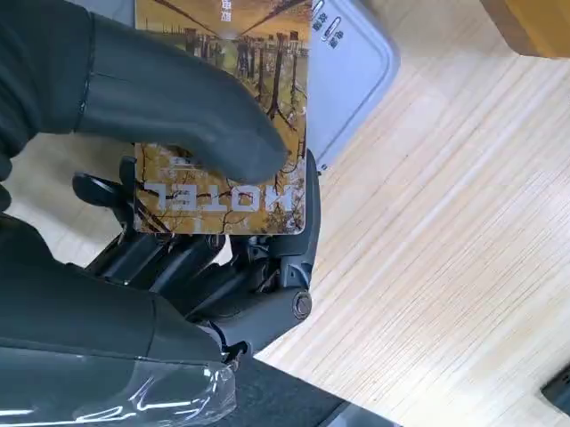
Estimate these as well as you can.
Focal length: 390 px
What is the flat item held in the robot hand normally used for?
It is a hotel card, normally used to open a guest room or switch on its power.

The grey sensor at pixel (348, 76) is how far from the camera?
roughly 0.169 m

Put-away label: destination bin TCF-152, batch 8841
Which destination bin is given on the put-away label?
The destination bin is TCF-152.

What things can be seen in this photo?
A black robot hand, a printed hotel card, a grey device with rounded corners, part of an orange-brown object and part of a small black object are in view.

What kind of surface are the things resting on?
They are on a light surface with a wood-grain pattern.

